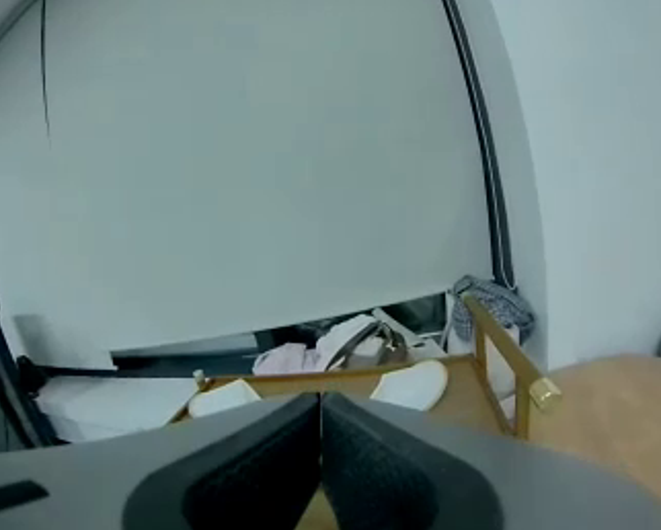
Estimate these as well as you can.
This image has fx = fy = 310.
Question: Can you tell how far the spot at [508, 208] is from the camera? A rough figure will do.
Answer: The camera sees the spot at [508, 208] at a depth of 86 cm.

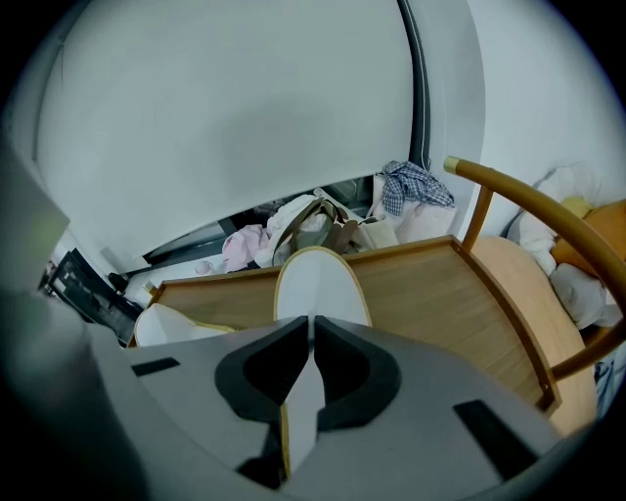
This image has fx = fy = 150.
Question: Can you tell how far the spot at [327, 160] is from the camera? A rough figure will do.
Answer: The camera sees the spot at [327, 160] at a depth of 51 cm.

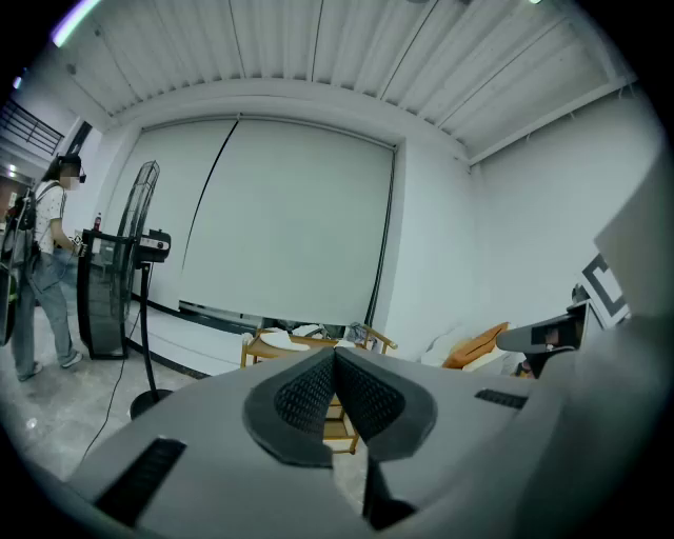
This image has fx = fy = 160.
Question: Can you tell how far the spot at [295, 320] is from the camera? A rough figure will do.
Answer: The camera sees the spot at [295, 320] at a depth of 130 cm.

